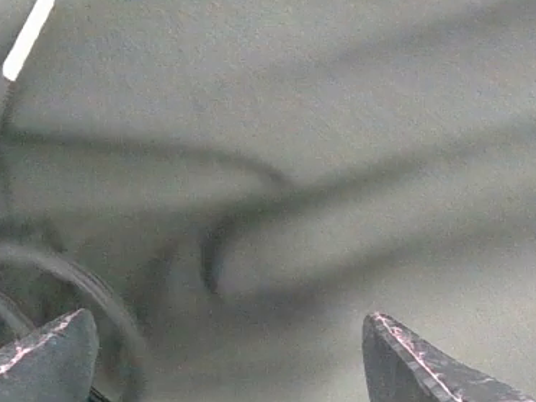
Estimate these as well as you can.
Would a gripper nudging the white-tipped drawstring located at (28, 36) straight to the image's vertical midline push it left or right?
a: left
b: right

b: right

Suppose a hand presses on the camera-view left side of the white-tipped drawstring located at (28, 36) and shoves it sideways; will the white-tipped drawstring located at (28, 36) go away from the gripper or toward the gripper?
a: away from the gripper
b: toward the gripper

b: toward the gripper

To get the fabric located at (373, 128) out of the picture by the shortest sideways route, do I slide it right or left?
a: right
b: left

a: right

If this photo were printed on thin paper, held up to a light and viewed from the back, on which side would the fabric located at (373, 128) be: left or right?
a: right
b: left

b: left

